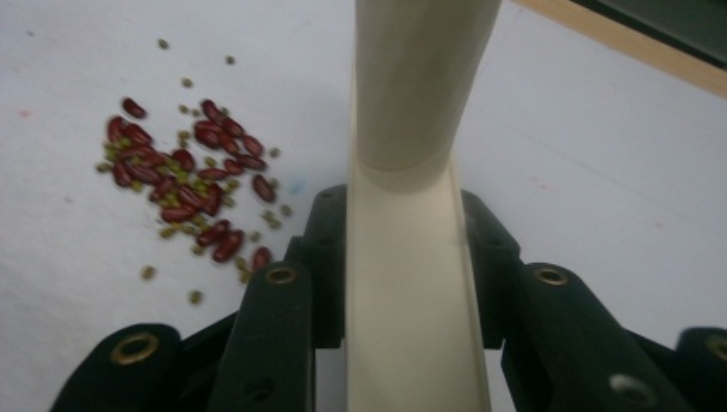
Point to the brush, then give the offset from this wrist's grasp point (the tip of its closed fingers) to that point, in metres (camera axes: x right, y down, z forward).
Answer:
(412, 172), offset (0.004, -0.015, -0.017)

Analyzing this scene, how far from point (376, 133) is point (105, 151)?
0.156 m

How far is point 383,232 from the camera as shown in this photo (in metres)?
0.088

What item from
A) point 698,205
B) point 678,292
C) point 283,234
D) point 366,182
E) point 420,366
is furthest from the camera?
point 698,205

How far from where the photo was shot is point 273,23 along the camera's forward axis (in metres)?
0.252

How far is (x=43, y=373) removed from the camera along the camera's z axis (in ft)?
0.424

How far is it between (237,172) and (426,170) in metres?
0.118

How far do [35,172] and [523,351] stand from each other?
207 millimetres

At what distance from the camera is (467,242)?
0.282 ft

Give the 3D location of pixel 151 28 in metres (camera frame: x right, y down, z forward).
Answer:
(-0.131, -0.110, 0.229)

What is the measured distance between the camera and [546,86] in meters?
0.267

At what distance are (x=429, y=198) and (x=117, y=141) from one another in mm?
166

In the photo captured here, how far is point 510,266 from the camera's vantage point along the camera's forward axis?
0.077m

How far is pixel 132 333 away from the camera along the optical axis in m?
0.061

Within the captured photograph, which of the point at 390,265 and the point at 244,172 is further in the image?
the point at 244,172

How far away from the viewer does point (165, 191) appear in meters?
0.172

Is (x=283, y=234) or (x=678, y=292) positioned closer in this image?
(x=283, y=234)

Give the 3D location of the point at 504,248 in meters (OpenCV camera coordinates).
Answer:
(0.031, 0.009, 0.080)

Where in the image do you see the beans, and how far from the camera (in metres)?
(184,181), 0.176 metres
